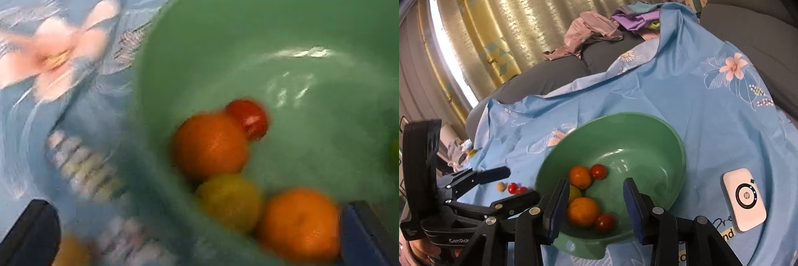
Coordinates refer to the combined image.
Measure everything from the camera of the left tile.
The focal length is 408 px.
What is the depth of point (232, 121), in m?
0.222
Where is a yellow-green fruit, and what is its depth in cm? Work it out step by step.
Location: (230, 203)
Opposite edges: (205, 182), (260, 218)
Size in pixels = sqrt((260 - 205)^2 + (218 - 182)^2) = 66 px
Real size ≈ 3.2 cm
Depth = focal length * real size / size in pixels = 408 * 3.2 / 66 = 19.8 cm
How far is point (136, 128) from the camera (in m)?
0.170
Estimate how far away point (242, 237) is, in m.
0.184
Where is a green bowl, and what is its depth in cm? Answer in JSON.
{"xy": [309, 9], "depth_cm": 27.1}
